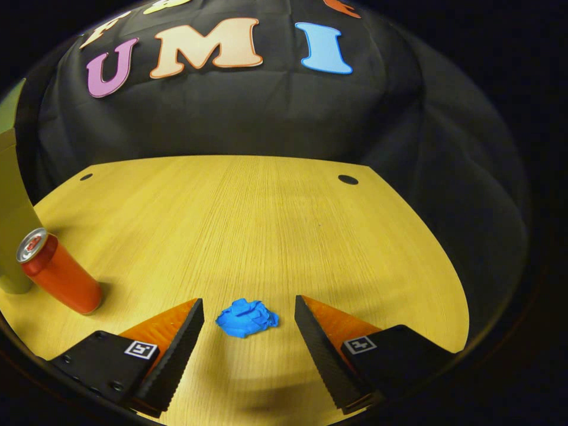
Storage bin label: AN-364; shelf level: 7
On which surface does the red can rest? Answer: The wooden table
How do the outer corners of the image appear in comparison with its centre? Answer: The outer corners are dark, whereas the centre is brightly lit.
Depth estimate for the crumpled paper seen at (247,318), please. (Unit: millimeters) Return JSON. Answer: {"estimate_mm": 148}
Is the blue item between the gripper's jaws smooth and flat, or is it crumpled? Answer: The blue item is crumpled.
Tell me the distance between the camera and the spot at pixel (136,152). (Unit: millimeters) Return JSON. Answer: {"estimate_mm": 555}
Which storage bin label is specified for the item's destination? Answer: The specified storage bin label is AN-364.
Tell me the distance between the crumpled paper seen at (247,318) and the spot at pixel (133,222). (Unit: millimeters) Return JSON. Answer: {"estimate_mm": 270}
Report the depth value at the spot at pixel (120,106). (Unit: millimeters) Return JSON. Answer: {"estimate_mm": 409}
